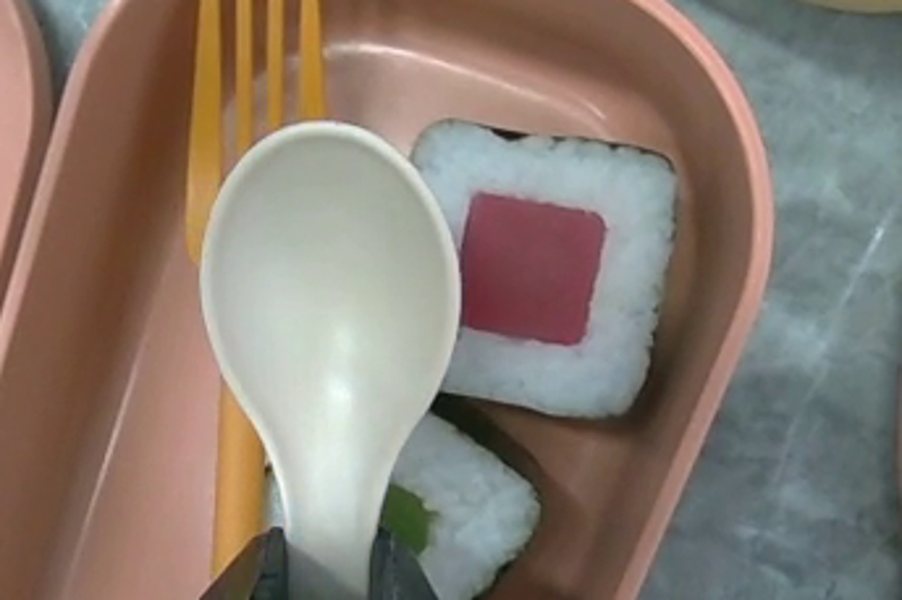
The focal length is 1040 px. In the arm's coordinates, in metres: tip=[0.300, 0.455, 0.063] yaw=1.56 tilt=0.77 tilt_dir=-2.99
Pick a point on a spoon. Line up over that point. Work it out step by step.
Spoon: pixel (331, 289)
Spot straight below the gripper: (329, 561)
Offset right in the image ≈ 0.003 m
Offset up in the image ≈ 0.038 m
Image right, in the arm's axes = (cos(yaw), sin(yaw)) = (cos(1.56), sin(1.56)) = (0.011, 1.000)
Image up, in the arm's axes = (-sin(yaw), cos(yaw)) = (-1.000, 0.011)
Move = offset right * image right + offset up * image up = 0.003 * (0.011, 1.000) + 0.038 * (-1.000, 0.011) = (-0.038, 0.003) m
New position = tip + move = (0.300, 0.455) + (-0.038, 0.003) = (0.262, 0.458) m
Length of the move = sqrt((-0.038)^2 + 0.003^2) = 0.038 m
Lined up before moving (within 0.02 m)? 0.038 >= 0.02, so no
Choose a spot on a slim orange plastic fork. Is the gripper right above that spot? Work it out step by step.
Slim orange plastic fork: pixel (237, 517)
Spot straight below the gripper: (329, 561)
Offset right in the image ≈ -0.018 m
Offset up in the image ≈ 0.003 m
Image right, in the arm's axes = (cos(yaw), sin(yaw)) = (cos(1.56), sin(1.56)) = (0.011, 1.000)
Image up, in the arm's axes = (-sin(yaw), cos(yaw)) = (-1.000, 0.011)
Move = offset right * image right + offset up * image up = -0.018 * (0.011, 1.000) + 0.003 * (-1.000, 0.011) = (-0.003, -0.018) m
New position = tip + move = (0.300, 0.455) + (-0.003, -0.018) = (0.297, 0.437) m
Length of the move = sqrt((-0.003)^2 + (-0.018)^2) = 0.018 m
Lined up (within 0.02 m)? 0.018 < 0.02, so yes
